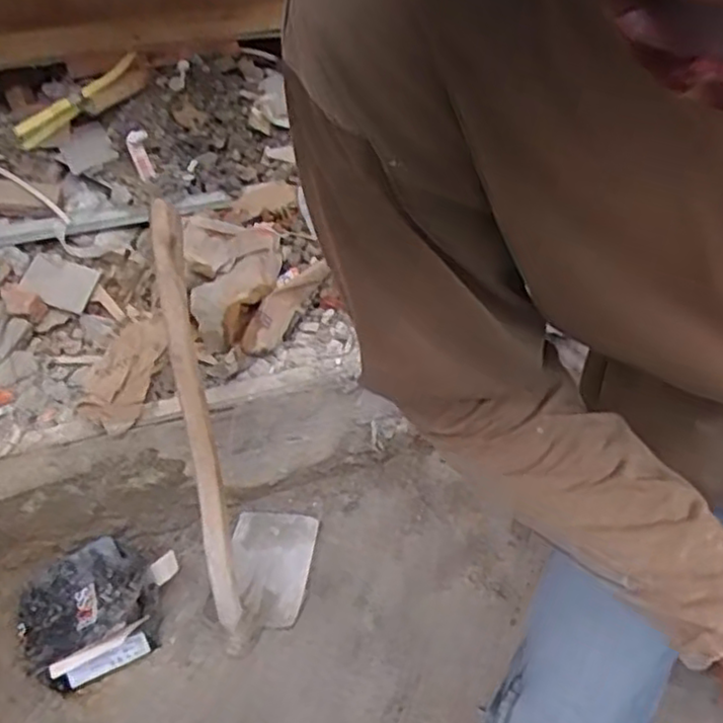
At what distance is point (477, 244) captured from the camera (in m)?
0.316

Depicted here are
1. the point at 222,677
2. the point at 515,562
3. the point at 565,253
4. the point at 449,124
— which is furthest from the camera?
the point at 515,562

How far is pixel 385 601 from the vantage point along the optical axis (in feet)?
4.134

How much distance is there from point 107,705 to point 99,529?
29.8 cm

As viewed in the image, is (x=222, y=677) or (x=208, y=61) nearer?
(x=222, y=677)

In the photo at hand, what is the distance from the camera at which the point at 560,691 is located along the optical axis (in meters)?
0.648

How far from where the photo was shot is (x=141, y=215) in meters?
1.314

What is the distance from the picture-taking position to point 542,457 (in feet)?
1.324

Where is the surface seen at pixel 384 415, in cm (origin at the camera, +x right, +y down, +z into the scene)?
(4.4, 10.4, 136.5)

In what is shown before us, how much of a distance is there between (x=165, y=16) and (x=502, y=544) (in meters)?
1.169

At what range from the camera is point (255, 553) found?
1.298m

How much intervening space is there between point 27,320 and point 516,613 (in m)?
0.981

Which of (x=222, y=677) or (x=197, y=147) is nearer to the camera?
(x=222, y=677)

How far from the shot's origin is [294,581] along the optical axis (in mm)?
1266

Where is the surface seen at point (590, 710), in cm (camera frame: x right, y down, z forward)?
(21.0, 32.0, 65.3)

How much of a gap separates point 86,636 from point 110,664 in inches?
3.09

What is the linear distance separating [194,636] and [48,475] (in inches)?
14.40

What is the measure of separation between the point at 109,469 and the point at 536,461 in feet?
3.178

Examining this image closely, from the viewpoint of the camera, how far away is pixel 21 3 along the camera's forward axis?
41.92 inches

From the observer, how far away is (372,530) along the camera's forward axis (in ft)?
4.495

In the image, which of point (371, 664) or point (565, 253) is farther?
point (371, 664)

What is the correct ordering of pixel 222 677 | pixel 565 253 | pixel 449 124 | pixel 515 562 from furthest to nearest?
pixel 515 562 > pixel 222 677 > pixel 565 253 > pixel 449 124

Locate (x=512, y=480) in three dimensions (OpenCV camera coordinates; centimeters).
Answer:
(8.8, 6.9, 41.4)
